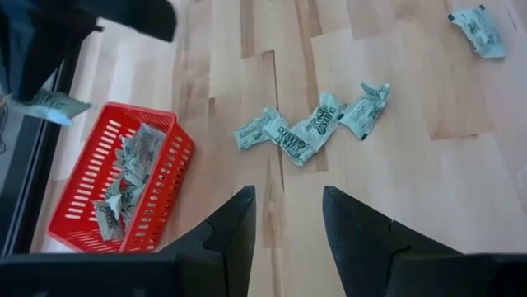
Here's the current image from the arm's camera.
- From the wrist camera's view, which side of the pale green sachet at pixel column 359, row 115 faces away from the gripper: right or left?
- right
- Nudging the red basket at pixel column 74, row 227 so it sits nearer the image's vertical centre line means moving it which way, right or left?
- right
